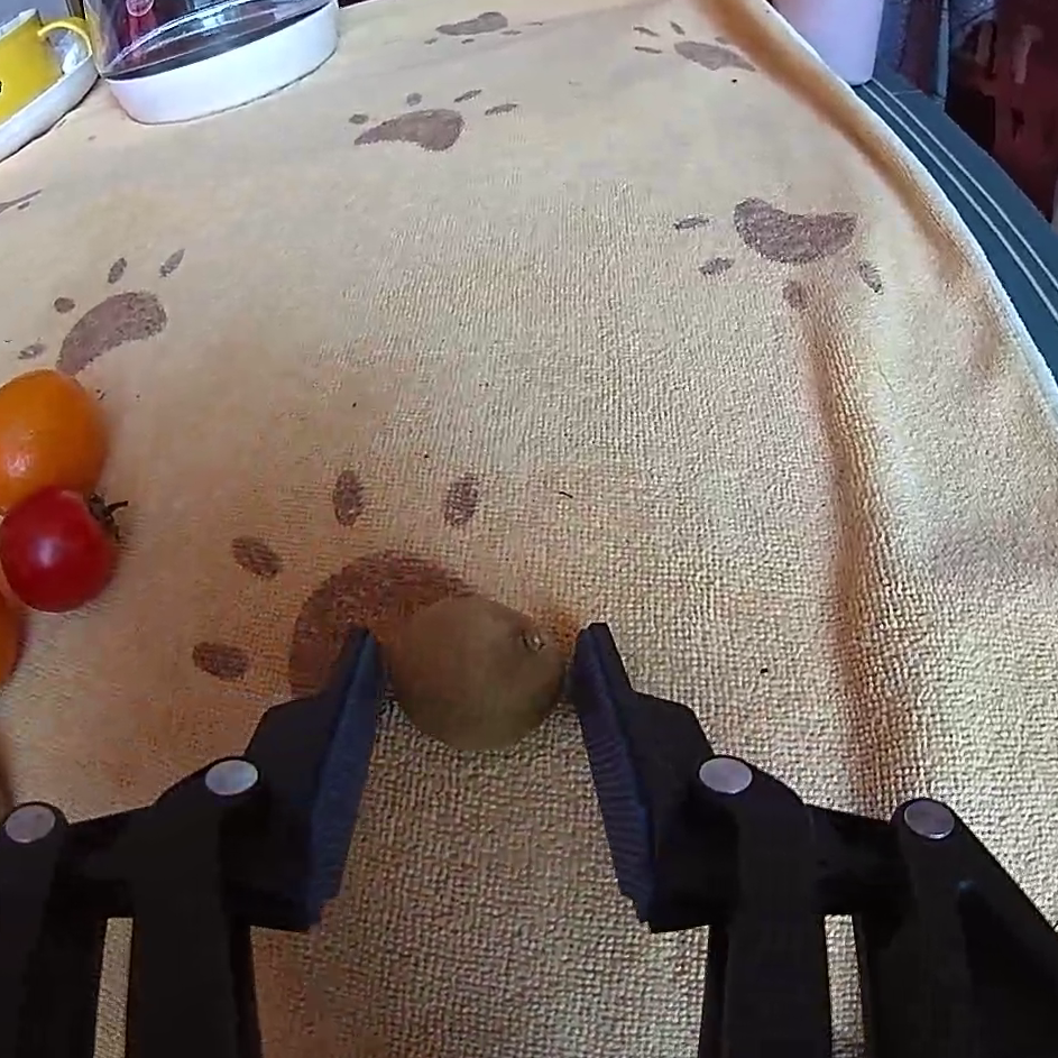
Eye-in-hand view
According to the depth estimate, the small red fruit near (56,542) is 0.132 m from the camera.
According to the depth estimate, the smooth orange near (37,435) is 0.145 m from the camera.
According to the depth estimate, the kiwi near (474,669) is 0.108 m from the camera.
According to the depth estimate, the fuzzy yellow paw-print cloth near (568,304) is 0.189 m from the camera.
